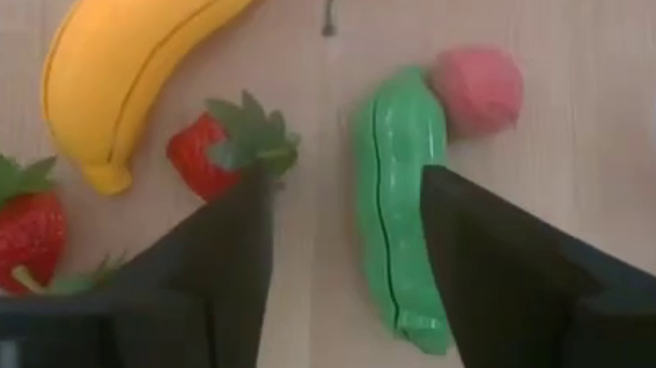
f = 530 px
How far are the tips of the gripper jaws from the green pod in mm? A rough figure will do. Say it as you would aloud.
sixty millimetres
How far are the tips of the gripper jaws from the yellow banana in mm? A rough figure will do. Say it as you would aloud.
eighty-two millimetres
